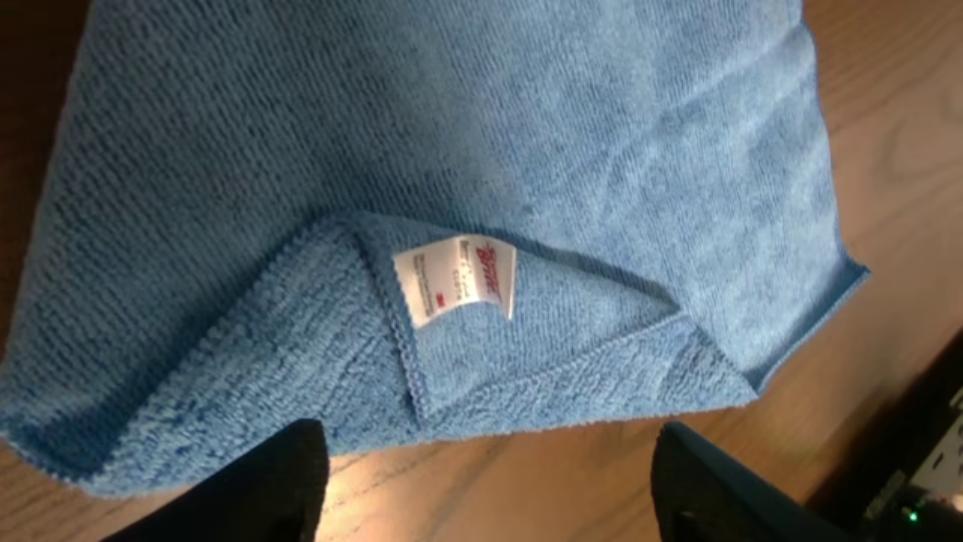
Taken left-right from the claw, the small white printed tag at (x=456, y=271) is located 0.7cm to the left.
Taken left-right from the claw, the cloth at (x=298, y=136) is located 4.4cm to the left.
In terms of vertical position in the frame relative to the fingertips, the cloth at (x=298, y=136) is further up.
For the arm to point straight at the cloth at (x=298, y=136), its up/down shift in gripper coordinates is 5.0cm up.
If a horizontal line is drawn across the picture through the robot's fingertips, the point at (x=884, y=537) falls below it.
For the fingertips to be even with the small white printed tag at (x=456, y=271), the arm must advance 4.7cm.
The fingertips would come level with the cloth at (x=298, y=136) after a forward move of 5.0cm.
